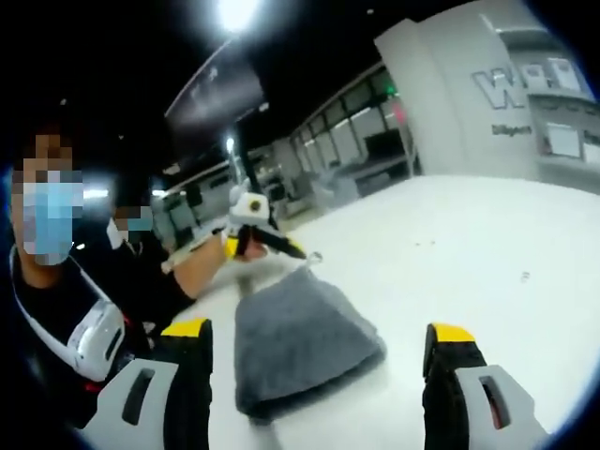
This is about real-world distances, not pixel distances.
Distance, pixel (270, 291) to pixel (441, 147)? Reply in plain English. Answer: Looks like 8.5 feet.
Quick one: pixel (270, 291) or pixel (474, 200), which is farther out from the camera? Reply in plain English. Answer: My answer is pixel (474, 200).
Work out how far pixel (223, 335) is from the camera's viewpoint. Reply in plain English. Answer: Estimated at 1.0 feet.
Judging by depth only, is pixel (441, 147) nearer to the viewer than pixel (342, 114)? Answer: yes
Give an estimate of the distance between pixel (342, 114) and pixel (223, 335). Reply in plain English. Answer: That's roughly 15.4 feet.
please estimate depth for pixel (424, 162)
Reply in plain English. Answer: Its depth is about 7.3 feet.
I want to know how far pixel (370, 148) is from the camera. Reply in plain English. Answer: I'd say 12.0 feet.
